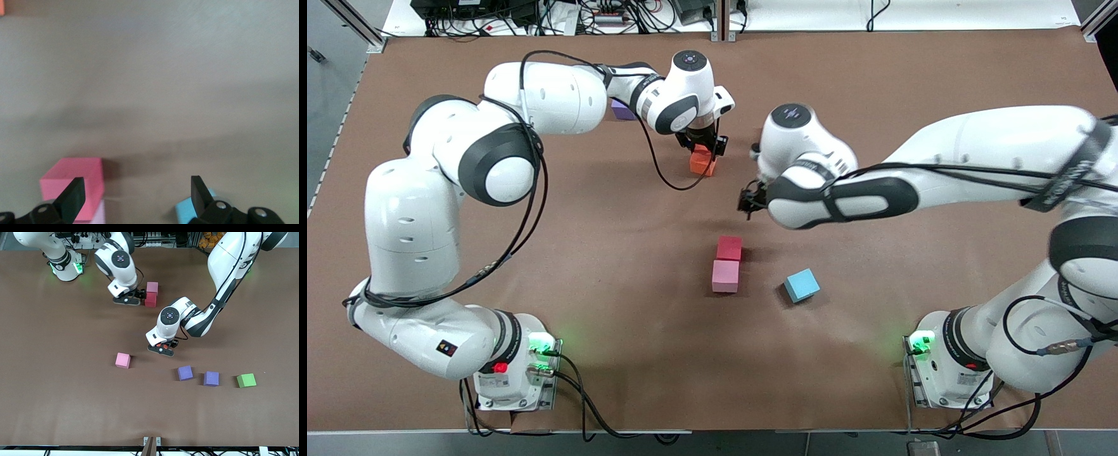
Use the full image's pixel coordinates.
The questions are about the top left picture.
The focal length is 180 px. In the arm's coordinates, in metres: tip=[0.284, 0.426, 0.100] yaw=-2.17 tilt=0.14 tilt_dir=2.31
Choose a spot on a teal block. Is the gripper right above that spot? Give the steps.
Teal block: pixel (187, 212)
Where the gripper would land: (144, 136)
Gap right in the picture ~ 0.064 m
Gap up in the picture ~ -0.120 m
Picture right, in the arm's axes = (cos(yaw), sin(yaw)) = (cos(-2.17), sin(-2.17)) = (-0.564, -0.826)
Picture up, in the arm's axes = (-sin(yaw), cos(yaw)) = (0.826, -0.564)
Move = gap right * picture right + gap up * picture up = 0.064 * (-0.564, -0.826) + (-0.120) * (0.826, -0.564) = (-0.135, 0.015) m
Target = tip + move = (0.284, 0.426) + (-0.135, 0.015) = (0.149, 0.441) m
Distance to move = sqrt((-0.135)**2 + 0.015**2) = 0.136 m
Lined up (within 0.02 m)? 0.136 >= 0.02, so no
